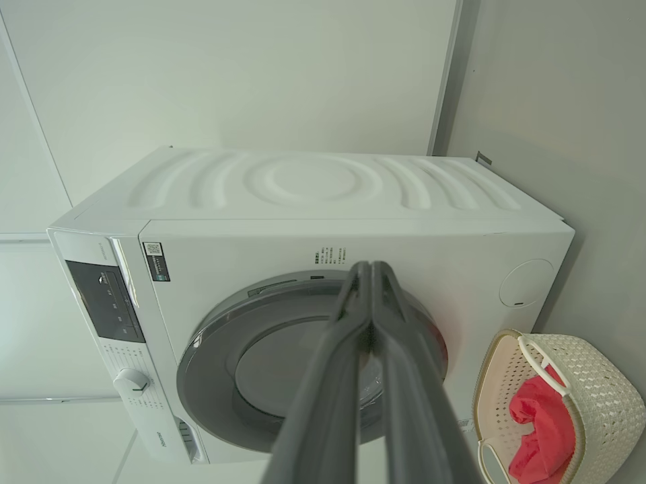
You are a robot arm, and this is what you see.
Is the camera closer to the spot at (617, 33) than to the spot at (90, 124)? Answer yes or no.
Yes.
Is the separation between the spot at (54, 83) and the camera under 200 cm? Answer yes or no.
Yes.
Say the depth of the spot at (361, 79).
It's 84.2 cm away.
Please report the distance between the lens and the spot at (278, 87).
Looks like 84.5 cm.
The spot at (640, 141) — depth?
I'd say 32.1 cm.
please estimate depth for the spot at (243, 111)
86.8 cm.
